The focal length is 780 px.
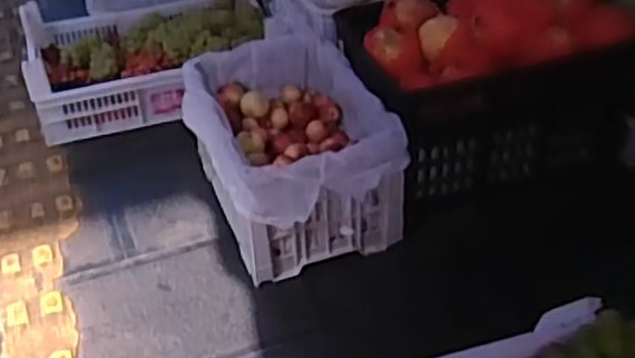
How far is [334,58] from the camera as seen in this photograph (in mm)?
1521

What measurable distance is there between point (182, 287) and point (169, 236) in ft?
0.435

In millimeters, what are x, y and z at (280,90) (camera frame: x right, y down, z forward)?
(-76, -177, 1568)

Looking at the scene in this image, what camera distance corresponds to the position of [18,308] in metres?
1.307

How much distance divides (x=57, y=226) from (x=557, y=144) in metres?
1.002

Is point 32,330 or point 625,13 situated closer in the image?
point 32,330

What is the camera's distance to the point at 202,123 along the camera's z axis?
1.390 m

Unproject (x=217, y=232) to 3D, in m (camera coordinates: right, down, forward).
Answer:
(-0.184, 0.098, 1.427)

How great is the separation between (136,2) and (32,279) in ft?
2.827

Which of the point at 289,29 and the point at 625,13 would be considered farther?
the point at 289,29

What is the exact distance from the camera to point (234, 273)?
4.447ft

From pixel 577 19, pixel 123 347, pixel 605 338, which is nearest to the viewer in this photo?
pixel 605 338

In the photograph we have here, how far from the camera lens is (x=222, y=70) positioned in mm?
1515

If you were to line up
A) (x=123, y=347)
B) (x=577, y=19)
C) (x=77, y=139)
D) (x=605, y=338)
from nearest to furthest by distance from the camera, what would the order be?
(x=605, y=338) < (x=123, y=347) < (x=577, y=19) < (x=77, y=139)

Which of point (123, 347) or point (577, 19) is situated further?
point (577, 19)

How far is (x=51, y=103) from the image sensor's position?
164.5 cm

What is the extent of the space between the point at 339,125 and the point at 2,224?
679 millimetres

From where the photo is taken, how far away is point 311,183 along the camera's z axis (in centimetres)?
124.5

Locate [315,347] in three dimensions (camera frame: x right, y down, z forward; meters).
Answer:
(-0.004, 0.292, 1.357)

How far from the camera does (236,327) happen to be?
126.6 cm

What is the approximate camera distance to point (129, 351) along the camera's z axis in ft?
4.025

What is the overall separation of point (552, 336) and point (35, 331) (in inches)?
32.36

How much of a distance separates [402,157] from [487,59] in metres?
0.238
